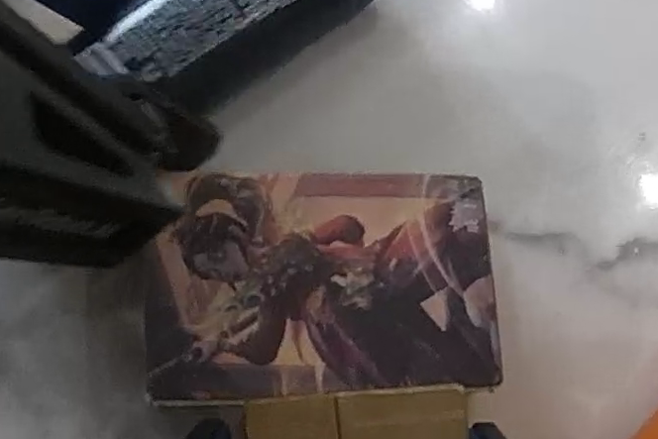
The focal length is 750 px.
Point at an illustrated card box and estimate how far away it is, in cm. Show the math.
Pixel: (287, 282)
Edge pixels: (148, 290), (490, 273)
Size in pixels = sqrt((490 - 148)^2 + (290 - 273)^2) = 342 px
True size ≈ 8.4 cm
Distance from the camera = focal length * true size / size in pixels = 750 * 8.4 / 342 = 18.4 cm
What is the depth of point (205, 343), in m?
0.169
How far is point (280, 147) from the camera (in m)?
0.210
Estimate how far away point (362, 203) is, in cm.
18.4
